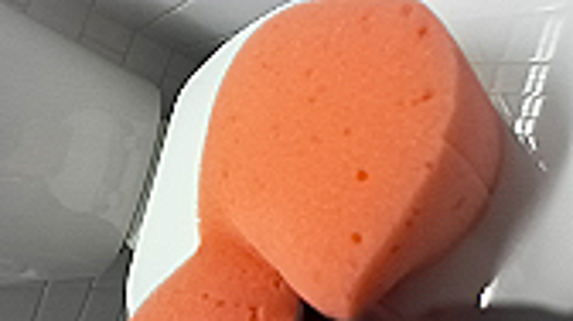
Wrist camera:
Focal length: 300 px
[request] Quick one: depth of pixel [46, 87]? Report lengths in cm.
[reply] 32.4 cm
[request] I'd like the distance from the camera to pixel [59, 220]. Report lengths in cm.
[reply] 33.1 cm
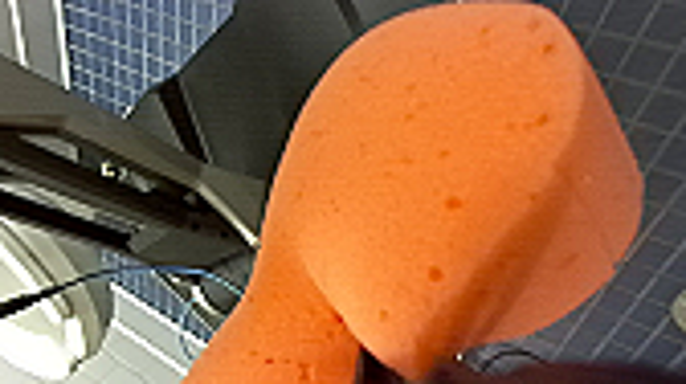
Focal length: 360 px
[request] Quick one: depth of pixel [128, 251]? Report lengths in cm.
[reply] 38.0 cm
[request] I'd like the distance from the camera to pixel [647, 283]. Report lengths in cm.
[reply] 57.4 cm
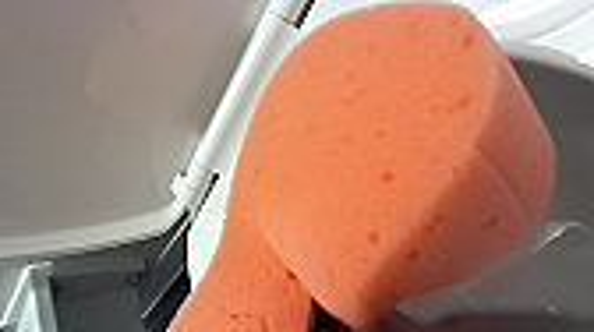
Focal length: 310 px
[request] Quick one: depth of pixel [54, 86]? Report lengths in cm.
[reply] 18.6 cm
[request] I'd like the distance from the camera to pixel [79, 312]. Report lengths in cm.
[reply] 78.3 cm
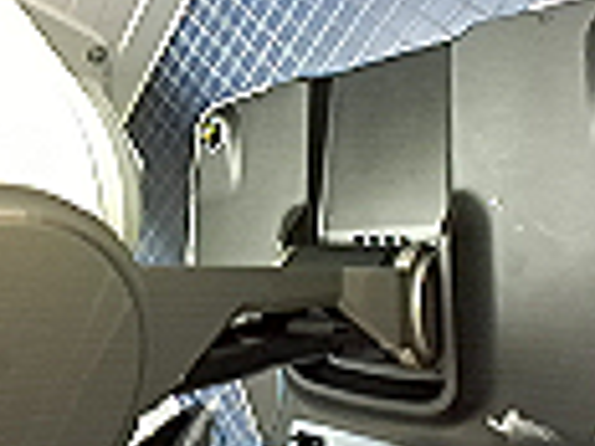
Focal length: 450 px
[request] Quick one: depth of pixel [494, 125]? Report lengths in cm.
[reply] 46.2 cm
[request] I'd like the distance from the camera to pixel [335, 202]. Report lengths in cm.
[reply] 61.3 cm
